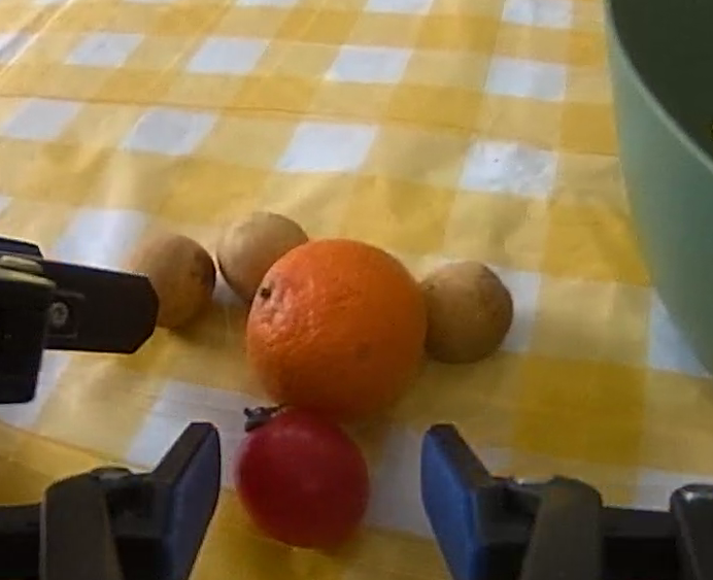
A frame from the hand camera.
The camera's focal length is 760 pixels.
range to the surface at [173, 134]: 280 millimetres.
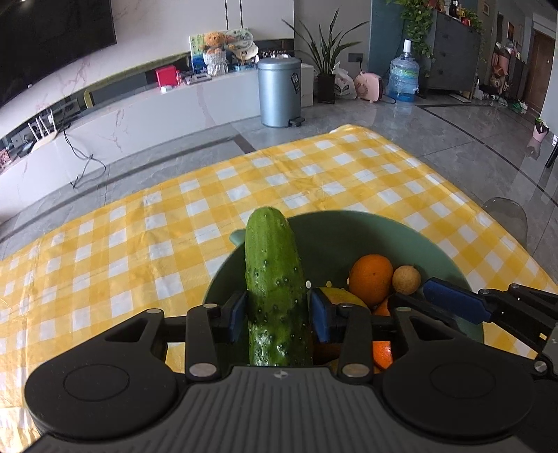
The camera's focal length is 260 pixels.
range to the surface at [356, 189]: 366 millimetres.
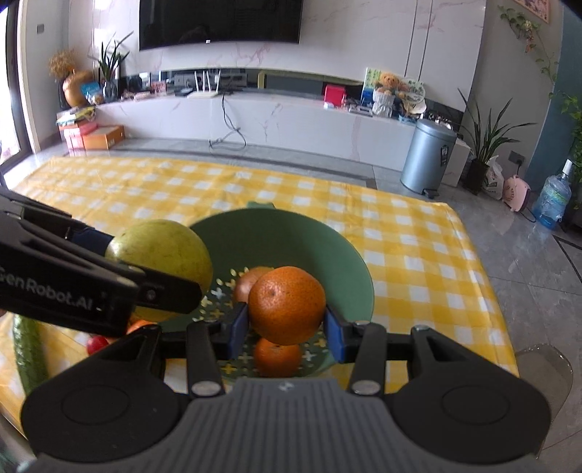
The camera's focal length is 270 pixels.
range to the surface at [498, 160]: 1596 millimetres.
